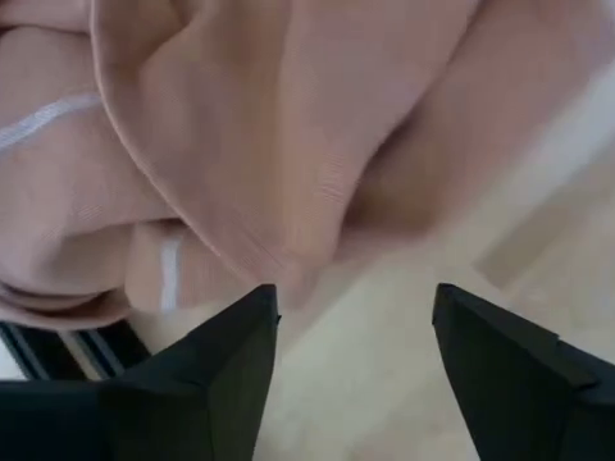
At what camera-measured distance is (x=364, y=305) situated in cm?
18.4

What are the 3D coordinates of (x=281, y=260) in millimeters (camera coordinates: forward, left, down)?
(160, 10, 12)

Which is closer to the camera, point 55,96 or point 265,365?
point 265,365

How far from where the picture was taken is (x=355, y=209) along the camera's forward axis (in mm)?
183

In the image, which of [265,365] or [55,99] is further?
[55,99]

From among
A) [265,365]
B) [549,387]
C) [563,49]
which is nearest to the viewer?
[549,387]

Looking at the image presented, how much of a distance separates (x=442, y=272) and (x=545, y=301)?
0.038 meters

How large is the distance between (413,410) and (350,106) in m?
0.129

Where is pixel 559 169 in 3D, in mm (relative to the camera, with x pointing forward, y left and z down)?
(151, -92, -22)

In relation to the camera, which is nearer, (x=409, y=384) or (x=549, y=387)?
(x=549, y=387)

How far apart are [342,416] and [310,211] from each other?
102 millimetres

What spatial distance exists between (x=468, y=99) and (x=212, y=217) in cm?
10.9

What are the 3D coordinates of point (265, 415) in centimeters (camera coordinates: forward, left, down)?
(20.9, 2.1, 9.4)

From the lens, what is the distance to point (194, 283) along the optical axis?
6.80 inches

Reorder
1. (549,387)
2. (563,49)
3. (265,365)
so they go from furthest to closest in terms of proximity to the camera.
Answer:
(563,49) > (265,365) > (549,387)

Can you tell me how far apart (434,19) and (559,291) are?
0.109 m

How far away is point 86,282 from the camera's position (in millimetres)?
187

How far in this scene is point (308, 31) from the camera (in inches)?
5.84

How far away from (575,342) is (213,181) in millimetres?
147

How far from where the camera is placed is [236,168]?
0.158 metres

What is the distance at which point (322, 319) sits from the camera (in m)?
0.193

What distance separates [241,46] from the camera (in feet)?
0.526

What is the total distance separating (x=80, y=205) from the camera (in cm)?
16.1
